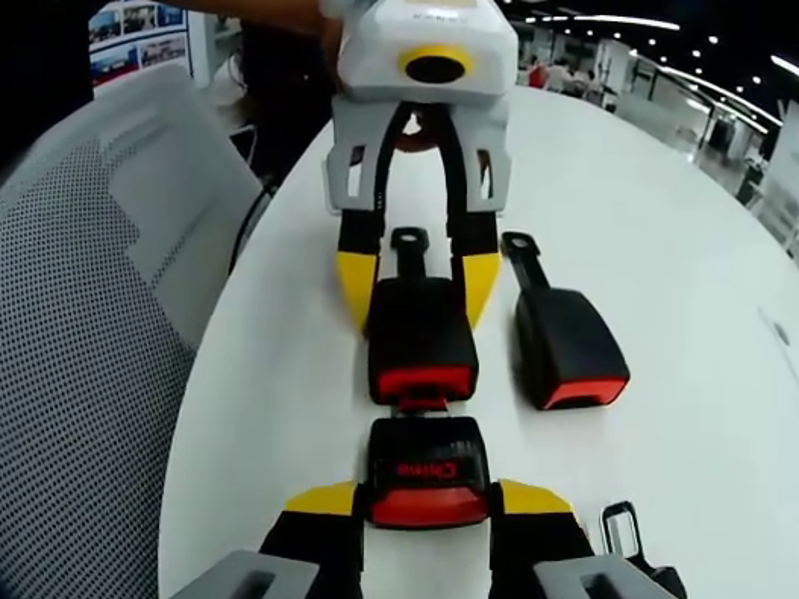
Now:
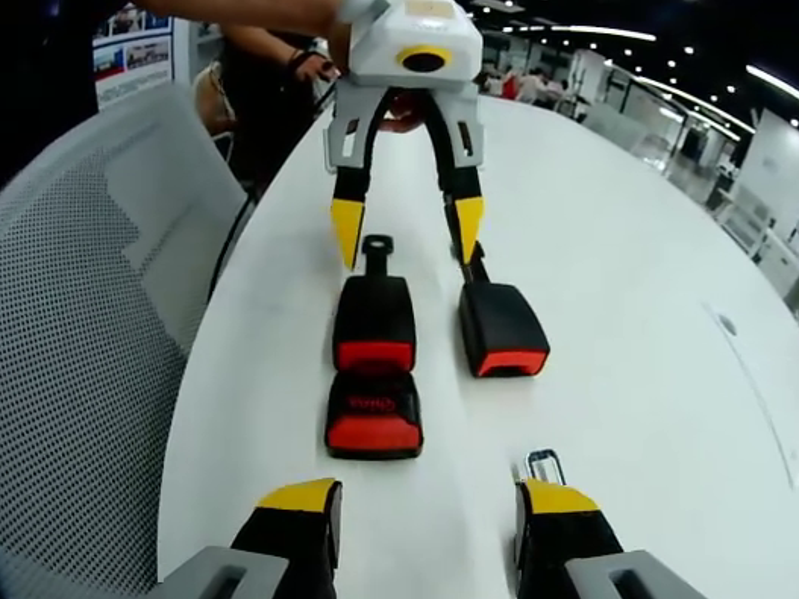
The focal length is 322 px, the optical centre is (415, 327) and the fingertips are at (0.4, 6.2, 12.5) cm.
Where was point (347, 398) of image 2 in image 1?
[395, 466]
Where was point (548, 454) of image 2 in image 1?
[624, 507]
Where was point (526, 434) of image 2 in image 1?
[600, 478]
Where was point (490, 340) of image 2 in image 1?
[562, 367]
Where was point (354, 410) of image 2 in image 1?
[404, 479]
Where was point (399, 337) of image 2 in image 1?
[449, 359]
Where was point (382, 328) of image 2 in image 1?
[426, 346]
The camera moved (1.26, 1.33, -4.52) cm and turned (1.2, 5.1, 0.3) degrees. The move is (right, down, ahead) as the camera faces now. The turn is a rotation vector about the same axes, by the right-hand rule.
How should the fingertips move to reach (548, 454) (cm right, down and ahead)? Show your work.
Match in image 1: (624, 507)
Lens distortion: too large to triangulate
Depth by eye ≈ 17.3 cm
Right of the camera ≈ 8.1 cm
Down from the camera ≈ 7.7 cm
From the fingertips = (right, down, depth) - fingertips = (8.1, 7.7, 17.3) - (0.4, 6.2, 12.5) = (7.7, 1.5, 4.8) cm
Between the fingers? no
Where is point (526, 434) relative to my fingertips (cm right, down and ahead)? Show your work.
Match in image 1: (600, 478)
Lens distortion: too large to triangulate
Depth by eye ≈ 18.8 cm
Right of the camera ≈ 7.0 cm
Down from the camera ≈ 6.8 cm
From the fingertips = (right, down, depth) - fingertips = (7.0, 6.8, 18.8) - (0.4, 6.2, 12.5) = (6.6, 0.6, 6.3) cm
Between the fingers? no
